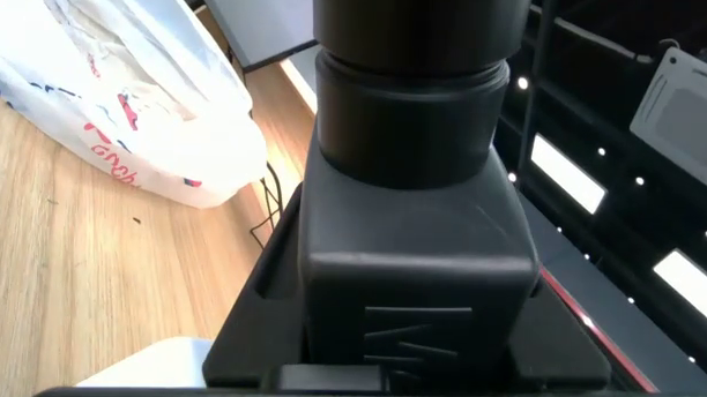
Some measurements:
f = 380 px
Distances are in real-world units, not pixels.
Q1. How distant is pixel (622, 82) from pixel (626, 113)? Tell me briefly.
A1. roughly 24.1 cm

Q2. Which is closer to where the photo was taken from, pixel (533, 351) or pixel (626, 113)? Answer in a sentence.
A2. Pixel (533, 351) is the nearer one.

Q3. Tell me if pixel (424, 192) is farther away than pixel (142, 157). Return a boolean.
A3. false

Q4. Guess how far pixel (622, 82) is from the lens. Tell me briefly.
A4. About 280.1 cm from the camera.

Q5. Which object, pixel (403, 229) or pixel (41, 144), has more distance to the camera? Tell me briefly.
A5. Looks like pixel (41, 144).

